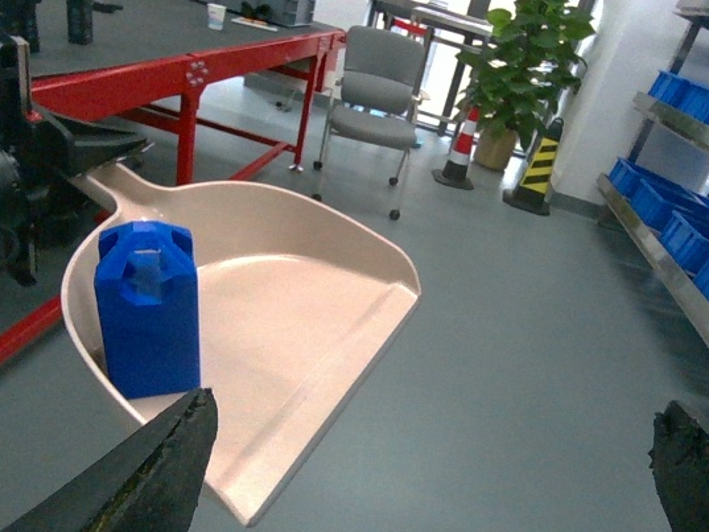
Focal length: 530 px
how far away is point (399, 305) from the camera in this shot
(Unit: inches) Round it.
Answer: 15in.
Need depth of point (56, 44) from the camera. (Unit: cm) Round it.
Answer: 140cm.
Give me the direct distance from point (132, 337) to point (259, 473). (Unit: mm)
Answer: 90mm.
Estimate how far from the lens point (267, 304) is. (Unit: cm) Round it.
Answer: 37cm.
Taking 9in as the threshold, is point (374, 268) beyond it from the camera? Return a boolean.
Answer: True
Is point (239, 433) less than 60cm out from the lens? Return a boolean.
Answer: True
